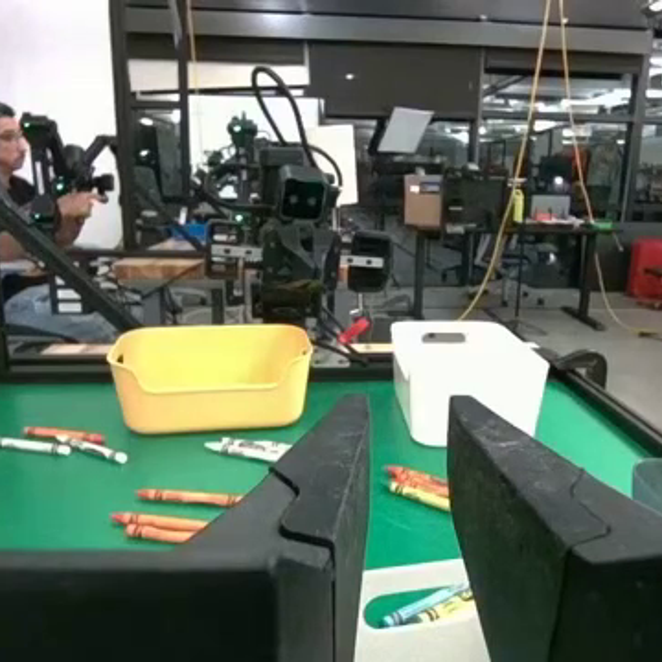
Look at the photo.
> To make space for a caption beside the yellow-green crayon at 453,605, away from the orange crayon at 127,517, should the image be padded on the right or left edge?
right
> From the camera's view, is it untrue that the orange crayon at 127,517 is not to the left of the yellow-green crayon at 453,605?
yes
